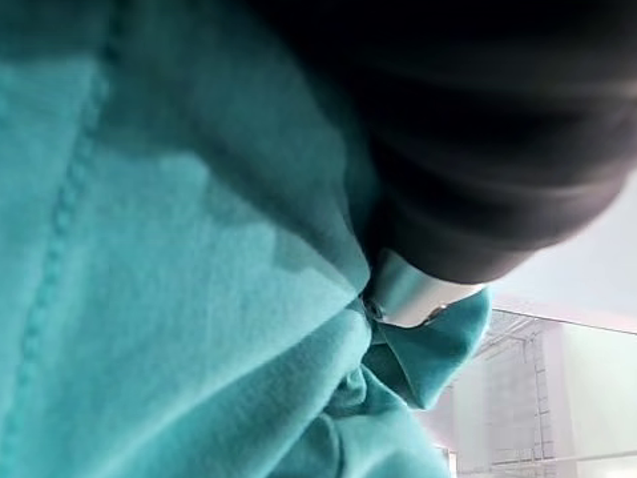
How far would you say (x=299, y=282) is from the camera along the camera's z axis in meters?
0.07

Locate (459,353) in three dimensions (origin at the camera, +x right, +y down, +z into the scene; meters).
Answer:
(0.038, 0.031, 0.114)

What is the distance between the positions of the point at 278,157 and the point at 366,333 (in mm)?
40

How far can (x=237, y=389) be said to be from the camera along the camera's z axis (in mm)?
74

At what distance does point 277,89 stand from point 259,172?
0.043ft

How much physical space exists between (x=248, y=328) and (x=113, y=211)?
28 millimetres

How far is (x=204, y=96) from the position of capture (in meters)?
0.06

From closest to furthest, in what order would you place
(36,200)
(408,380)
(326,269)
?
(36,200), (326,269), (408,380)

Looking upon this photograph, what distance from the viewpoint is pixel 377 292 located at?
93 millimetres

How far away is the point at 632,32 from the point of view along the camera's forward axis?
50mm

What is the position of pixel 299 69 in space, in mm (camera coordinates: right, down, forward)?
(-3, -27, 70)

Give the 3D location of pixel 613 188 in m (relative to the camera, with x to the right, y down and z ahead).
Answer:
(0.045, -0.007, 0.069)

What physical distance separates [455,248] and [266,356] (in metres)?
0.04

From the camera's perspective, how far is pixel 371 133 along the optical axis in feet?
0.25

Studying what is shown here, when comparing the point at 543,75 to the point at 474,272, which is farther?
the point at 474,272

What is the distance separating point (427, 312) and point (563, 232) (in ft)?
0.10

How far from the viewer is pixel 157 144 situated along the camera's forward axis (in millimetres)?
62

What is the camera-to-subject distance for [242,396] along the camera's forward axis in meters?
0.07

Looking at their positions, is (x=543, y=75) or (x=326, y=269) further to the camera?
(x=326, y=269)

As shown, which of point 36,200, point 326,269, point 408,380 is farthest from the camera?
point 408,380

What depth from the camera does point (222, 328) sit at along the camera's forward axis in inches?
2.66

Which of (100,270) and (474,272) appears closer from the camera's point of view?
(100,270)
